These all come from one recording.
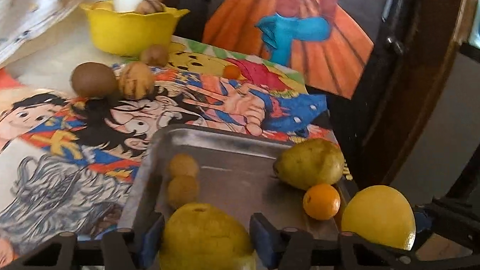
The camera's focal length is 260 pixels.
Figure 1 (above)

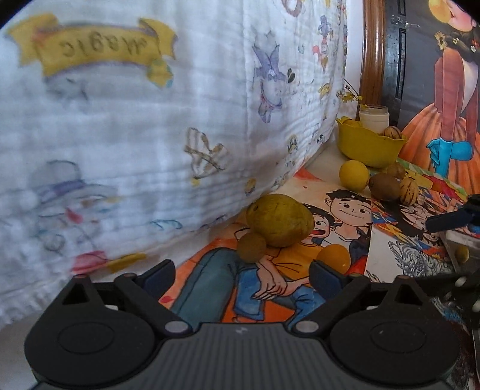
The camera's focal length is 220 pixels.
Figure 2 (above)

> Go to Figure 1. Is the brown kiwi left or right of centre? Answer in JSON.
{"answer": "left"}
